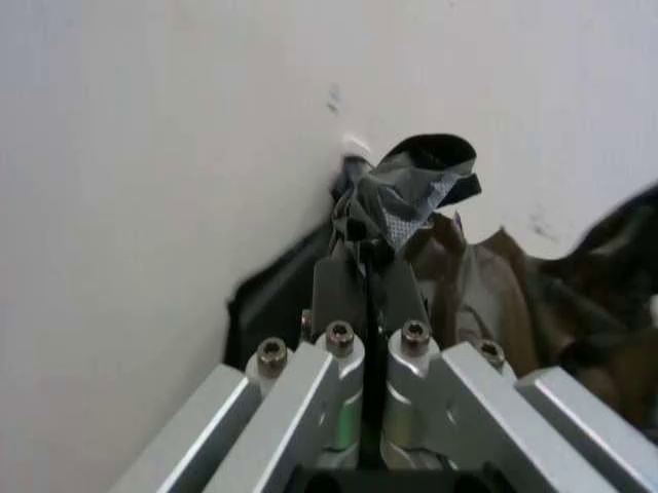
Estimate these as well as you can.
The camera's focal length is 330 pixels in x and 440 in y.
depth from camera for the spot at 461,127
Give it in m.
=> Approximately 0.611 m
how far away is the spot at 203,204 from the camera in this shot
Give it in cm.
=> Approximately 39.8 cm
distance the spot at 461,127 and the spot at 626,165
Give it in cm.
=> Approximately 72.7 cm
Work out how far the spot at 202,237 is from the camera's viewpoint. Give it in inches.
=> Approximately 15.9 in
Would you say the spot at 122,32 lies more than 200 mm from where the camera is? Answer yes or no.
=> Yes
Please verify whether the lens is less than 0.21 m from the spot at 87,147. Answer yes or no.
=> No
